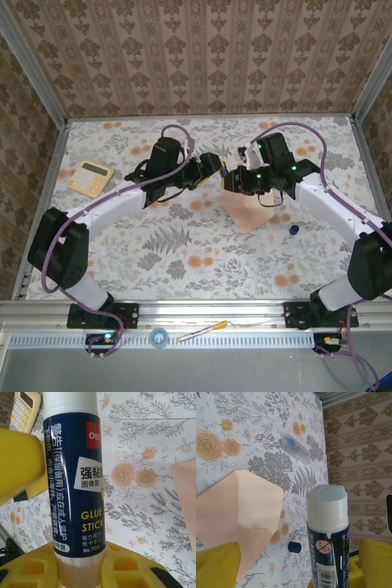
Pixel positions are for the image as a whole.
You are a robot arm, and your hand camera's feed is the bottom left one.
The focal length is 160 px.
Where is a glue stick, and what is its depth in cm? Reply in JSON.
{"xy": [72, 486], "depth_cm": 6.1}
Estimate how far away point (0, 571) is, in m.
0.062
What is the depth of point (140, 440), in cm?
25.4
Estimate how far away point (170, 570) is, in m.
0.061
